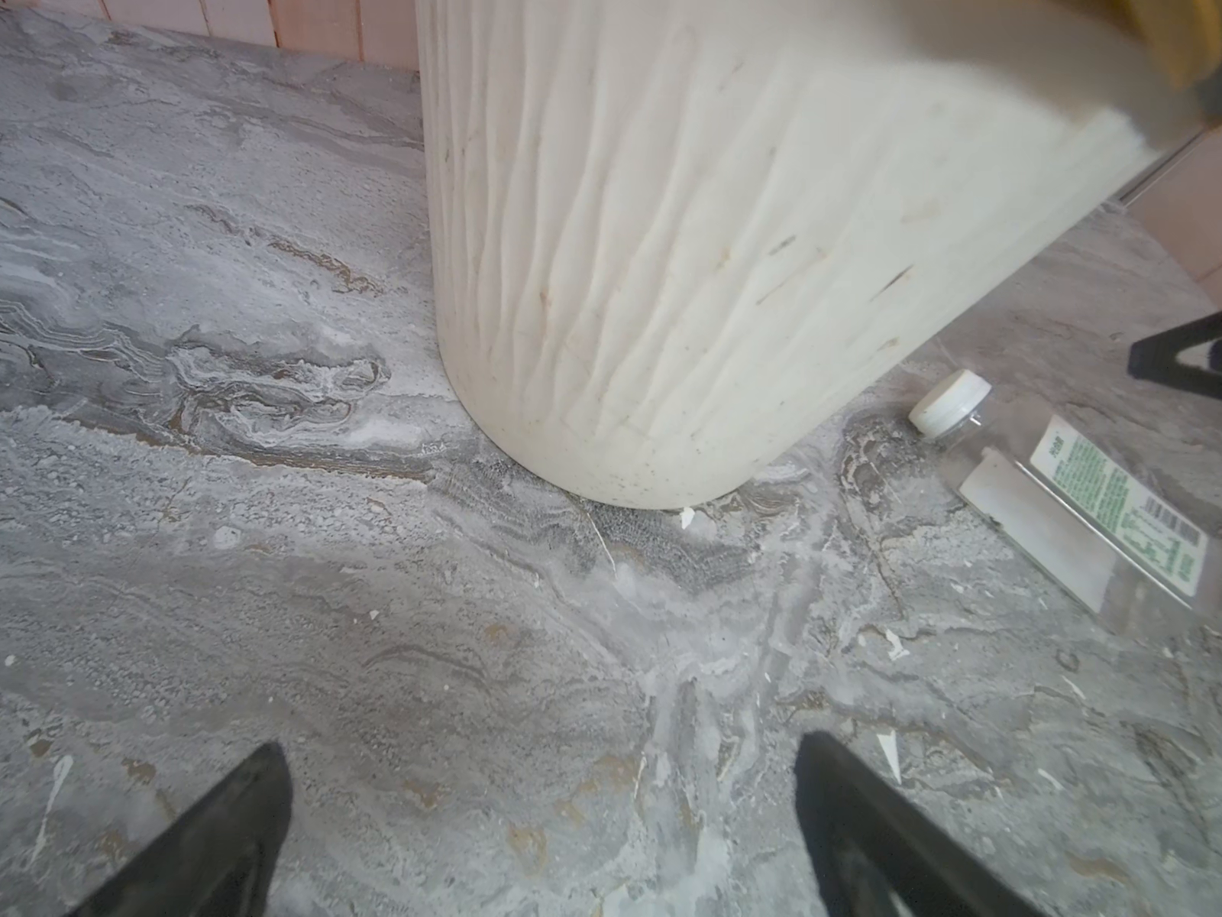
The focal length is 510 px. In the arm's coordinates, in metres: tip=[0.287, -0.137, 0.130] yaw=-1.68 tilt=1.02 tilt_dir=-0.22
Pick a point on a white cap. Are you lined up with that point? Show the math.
White cap: pixel (957, 396)
Going straight down, the gripper lands at: (479, 792)
Error right in the image: about 0.264 m
Error up in the image: about 0.183 m
Image right, in the arm's axes = (cos(yaw), sin(yaw)) = (cos(-1.68), sin(-1.68)) = (-0.109, -0.994)
Image up, in the arm's axes = (-sin(yaw), cos(yaw)) = (0.994, -0.109)
Move = error right * image right + error up * image up = 0.264 * (-0.109, -0.994) + 0.183 * (0.994, -0.109) = (0.153, -0.282) m
Goal = tip + move = (0.287, -0.137) + (0.153, -0.282) = (0.440, -0.419) m
Length of the move = sqrt(0.153^2 + (-0.282)^2) = 0.321 m
Lined up (within 0.02 m)? 0.321 >= 0.02, so no
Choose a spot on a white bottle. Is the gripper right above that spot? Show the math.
White bottle: pixel (1140, 565)
Going straight down, the gripper lands at: (479, 792)
Error right in the image: about 0.328 m
Error up in the image: about 0.090 m
Image right, in the arm's axes = (cos(yaw), sin(yaw)) = (cos(-1.68), sin(-1.68)) = (-0.109, -0.994)
Image up, in the arm's axes = (-sin(yaw), cos(yaw)) = (0.994, -0.109)
Move = error right * image right + error up * image up = 0.328 * (-0.109, -0.994) + 0.090 * (0.994, -0.109) = (0.054, -0.336) m
Goal = tip + move = (0.287, -0.137) + (0.054, -0.336) = (0.341, -0.473) m
Length of the move = sqrt(0.054^2 + (-0.336)^2) = 0.340 m
Lined up (within 0.02 m)? 0.340 >= 0.02, so no
